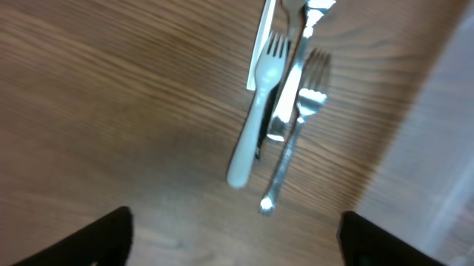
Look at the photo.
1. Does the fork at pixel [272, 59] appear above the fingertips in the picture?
Yes
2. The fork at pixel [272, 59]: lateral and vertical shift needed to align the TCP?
Right: 33 millimeters, then up: 35 millimeters
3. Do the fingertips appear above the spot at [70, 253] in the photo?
Yes
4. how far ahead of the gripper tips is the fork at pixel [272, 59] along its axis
164 millimeters
